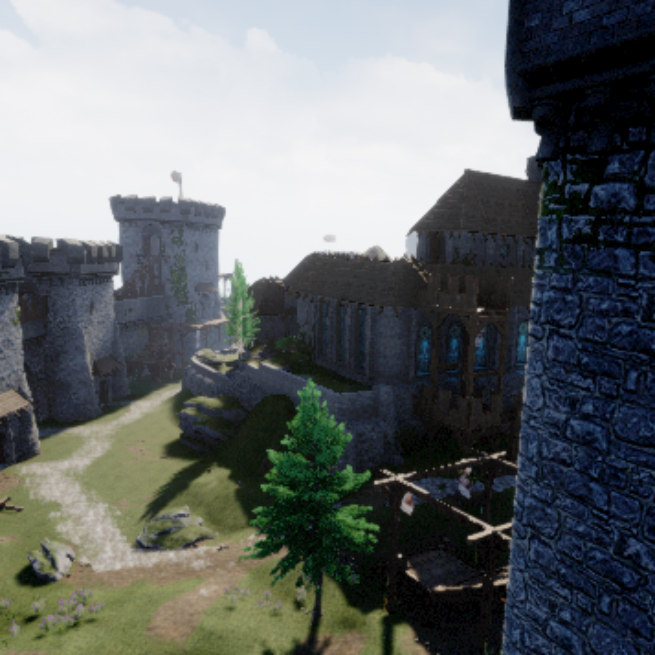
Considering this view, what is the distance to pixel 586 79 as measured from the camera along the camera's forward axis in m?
8.08

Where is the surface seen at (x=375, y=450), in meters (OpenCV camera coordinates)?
(3.59, 8.91, 41.49)

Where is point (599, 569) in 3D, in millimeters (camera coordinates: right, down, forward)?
(4275, 3833, 8393)

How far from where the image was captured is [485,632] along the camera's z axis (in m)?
20.5

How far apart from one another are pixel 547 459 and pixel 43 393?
62.0 meters

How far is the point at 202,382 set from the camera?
6485 centimetres

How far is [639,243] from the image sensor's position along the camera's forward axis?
7.77 m

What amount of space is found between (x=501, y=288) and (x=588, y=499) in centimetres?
3232

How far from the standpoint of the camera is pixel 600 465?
8350mm

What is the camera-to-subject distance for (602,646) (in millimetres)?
8334

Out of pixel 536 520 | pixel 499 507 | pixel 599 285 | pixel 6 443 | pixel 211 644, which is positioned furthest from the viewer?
pixel 6 443

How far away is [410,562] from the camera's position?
92.5 ft

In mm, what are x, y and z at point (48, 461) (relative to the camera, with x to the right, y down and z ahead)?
(-21729, 11040, 51026)

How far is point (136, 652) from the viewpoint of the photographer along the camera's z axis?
25.2 metres

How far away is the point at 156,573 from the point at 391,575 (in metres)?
14.0

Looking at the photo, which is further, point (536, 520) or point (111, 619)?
point (111, 619)

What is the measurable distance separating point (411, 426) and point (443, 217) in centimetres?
1909

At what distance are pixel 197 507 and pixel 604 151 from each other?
3816cm

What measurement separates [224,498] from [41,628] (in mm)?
15163

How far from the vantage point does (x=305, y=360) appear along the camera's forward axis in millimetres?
54006

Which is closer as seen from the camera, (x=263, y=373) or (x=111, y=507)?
(x=111, y=507)

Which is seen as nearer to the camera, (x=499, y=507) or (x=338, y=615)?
(x=338, y=615)

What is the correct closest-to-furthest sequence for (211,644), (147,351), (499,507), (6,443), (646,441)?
(646,441) < (211,644) < (499,507) < (6,443) < (147,351)
